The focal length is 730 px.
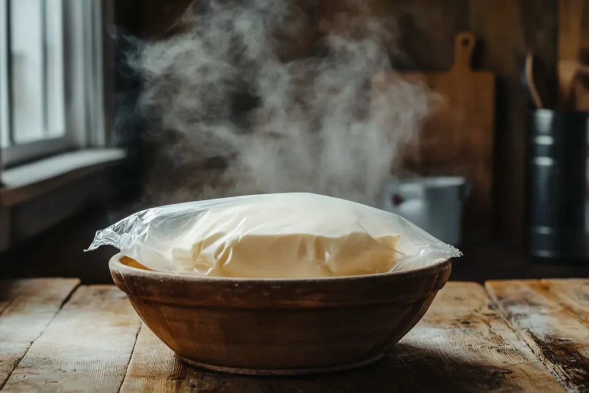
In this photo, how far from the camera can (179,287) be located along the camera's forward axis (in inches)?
24.0

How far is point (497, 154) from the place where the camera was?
2.70m

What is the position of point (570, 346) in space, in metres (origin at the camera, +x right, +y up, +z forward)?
(0.28, -0.15, 0.75)

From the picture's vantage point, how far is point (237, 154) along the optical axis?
8.75 feet

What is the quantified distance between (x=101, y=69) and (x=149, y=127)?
0.28 meters

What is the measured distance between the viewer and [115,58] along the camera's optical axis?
2.59m

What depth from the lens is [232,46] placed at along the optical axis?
2633mm

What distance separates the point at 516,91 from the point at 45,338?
2.23m

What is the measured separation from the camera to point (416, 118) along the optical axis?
8.31 feet

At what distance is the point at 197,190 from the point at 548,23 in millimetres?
1399

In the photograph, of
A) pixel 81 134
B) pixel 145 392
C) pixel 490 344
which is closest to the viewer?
pixel 145 392

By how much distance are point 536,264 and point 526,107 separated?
2.52ft

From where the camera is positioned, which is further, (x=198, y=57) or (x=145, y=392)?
(x=198, y=57)

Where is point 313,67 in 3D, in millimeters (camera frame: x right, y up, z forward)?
(68, 470, 2664)

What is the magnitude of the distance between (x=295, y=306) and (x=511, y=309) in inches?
15.7

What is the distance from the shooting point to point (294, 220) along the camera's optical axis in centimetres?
67

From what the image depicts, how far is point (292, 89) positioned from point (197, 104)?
0.35m

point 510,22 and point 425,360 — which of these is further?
point 510,22

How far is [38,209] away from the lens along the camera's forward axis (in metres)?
1.78

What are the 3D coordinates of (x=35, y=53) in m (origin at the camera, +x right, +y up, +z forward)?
(-0.73, 0.40, 2.05)

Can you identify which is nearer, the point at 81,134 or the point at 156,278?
the point at 156,278

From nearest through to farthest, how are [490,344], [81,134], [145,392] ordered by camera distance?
[145,392], [490,344], [81,134]

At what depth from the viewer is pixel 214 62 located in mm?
2688
